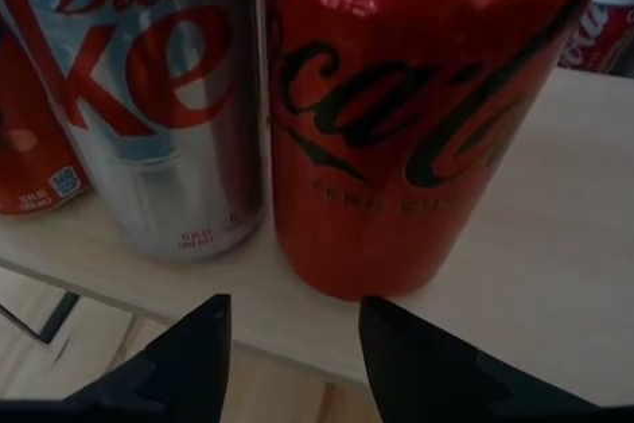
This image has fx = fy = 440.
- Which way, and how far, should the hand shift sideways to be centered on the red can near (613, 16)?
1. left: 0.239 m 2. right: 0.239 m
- 2
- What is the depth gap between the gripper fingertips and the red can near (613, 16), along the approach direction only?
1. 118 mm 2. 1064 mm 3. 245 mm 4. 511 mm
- 3
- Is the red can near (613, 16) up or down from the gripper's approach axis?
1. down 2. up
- 2
